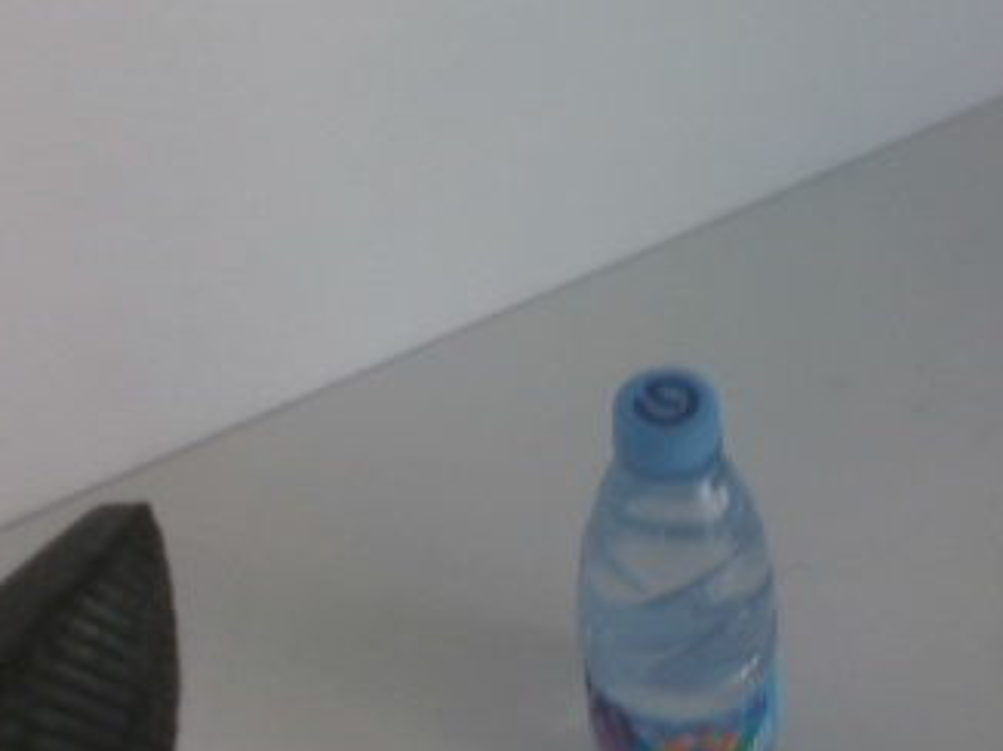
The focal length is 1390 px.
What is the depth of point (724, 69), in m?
0.703
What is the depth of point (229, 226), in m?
0.607
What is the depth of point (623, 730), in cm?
46.2
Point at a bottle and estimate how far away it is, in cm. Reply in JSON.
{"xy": [675, 580], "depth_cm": 41.8}
